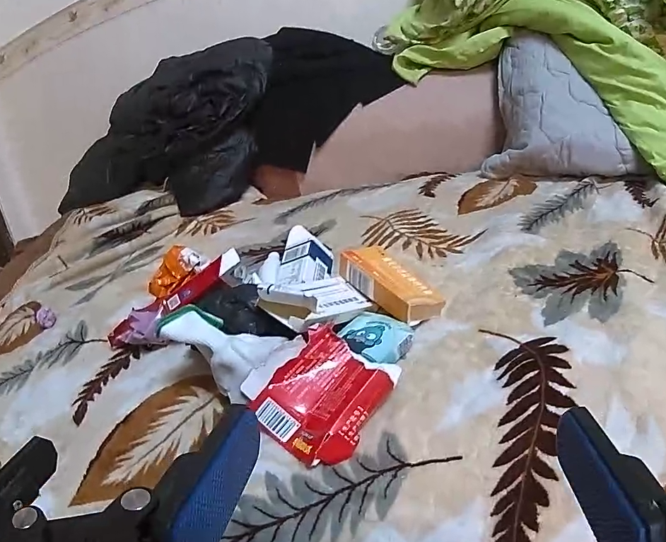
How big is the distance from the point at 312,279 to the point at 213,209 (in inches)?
14.94

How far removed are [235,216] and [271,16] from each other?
558 millimetres

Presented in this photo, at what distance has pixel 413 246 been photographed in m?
0.49

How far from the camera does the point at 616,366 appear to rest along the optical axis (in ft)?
0.86

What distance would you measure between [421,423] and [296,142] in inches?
24.36

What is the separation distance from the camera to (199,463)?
0.09 metres

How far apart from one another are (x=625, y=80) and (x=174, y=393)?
77.0 centimetres

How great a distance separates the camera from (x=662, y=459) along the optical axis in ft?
0.62

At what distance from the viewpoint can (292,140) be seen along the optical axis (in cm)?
77.1

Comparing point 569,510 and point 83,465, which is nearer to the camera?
point 569,510

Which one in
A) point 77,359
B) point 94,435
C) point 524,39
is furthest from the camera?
point 524,39

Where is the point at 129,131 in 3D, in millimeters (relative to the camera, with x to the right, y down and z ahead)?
(-429, -285, 793)

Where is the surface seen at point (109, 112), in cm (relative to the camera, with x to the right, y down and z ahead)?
(-61.1, -41.9, 99.4)

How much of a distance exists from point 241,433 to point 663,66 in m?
0.81

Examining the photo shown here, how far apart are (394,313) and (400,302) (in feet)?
0.05

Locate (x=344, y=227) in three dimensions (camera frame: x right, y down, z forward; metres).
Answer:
(0.015, -0.058, 0.582)

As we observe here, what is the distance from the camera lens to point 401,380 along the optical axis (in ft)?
1.01

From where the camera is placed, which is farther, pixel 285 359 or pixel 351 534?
pixel 285 359

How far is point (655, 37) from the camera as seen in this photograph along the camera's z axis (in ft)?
1.76

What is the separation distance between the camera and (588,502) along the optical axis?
76 millimetres

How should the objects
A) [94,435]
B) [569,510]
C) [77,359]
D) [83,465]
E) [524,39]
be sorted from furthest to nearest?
[524,39], [77,359], [94,435], [83,465], [569,510]

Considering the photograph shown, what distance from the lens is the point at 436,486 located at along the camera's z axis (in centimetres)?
22.2

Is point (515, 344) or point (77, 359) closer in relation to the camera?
point (515, 344)
